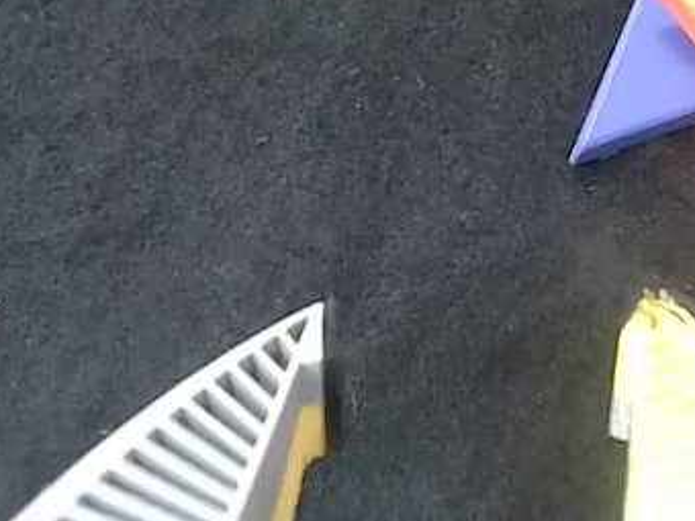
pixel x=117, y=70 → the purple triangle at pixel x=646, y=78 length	111 millimetres
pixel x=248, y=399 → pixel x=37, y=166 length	104 millimetres
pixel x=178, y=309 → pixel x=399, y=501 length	55 millimetres
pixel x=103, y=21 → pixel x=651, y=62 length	118 millimetres
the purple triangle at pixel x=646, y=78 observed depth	178 millimetres
